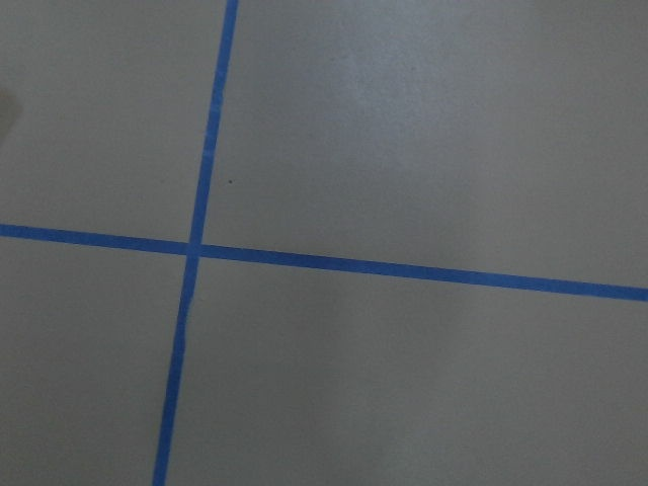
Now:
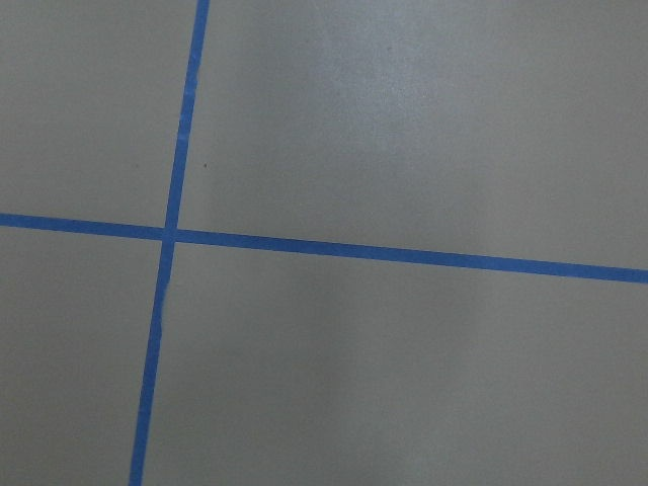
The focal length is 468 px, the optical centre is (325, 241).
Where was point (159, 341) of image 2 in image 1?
[183, 356]
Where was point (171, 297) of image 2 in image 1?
[195, 312]
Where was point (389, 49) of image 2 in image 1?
[413, 68]
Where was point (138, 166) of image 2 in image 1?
[163, 181]
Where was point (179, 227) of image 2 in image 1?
[204, 242]
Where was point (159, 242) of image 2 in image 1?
[184, 257]
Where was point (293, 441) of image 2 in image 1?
[314, 457]
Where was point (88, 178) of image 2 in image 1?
[114, 193]
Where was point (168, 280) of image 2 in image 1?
[192, 295]
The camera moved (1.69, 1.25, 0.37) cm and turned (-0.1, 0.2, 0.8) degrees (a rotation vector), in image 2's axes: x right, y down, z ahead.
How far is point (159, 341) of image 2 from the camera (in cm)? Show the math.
Match in image 1: (183, 356)
Lens distortion: small
Without the rotation = (183, 356) rotated by (0.1, -0.2, -0.8) degrees = (183, 357)
Shift in x = 183 - 159 = 24 px
Pixels from centre = 183 - 325 = -142 px
Depth = (focal length · move right - pixels from centre · move ahead) / shift = (468 · 1.69 - (-142) · 0.37) / 24 = (790.92 - (-52.54)) / 24 = 843.46 / 24 = 35.1 cm
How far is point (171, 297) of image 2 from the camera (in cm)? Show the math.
Match in image 1: (195, 312)
Lens distortion: small
Without the rotation = (195, 312) rotated by (0.1, -0.2, -0.8) degrees = (194, 313)
Shift in x = 194 - 171 = 23 px
Pixels from centre = 194 - 325 = -131 px
Depth = (focal length · move right - pixels from centre · move ahead) / shift = (468 · 1.69 - (-131) · 0.37) / 23 = (790.92 - (-48.47)) / 23 = 839.39 / 23 = 36.5 cm
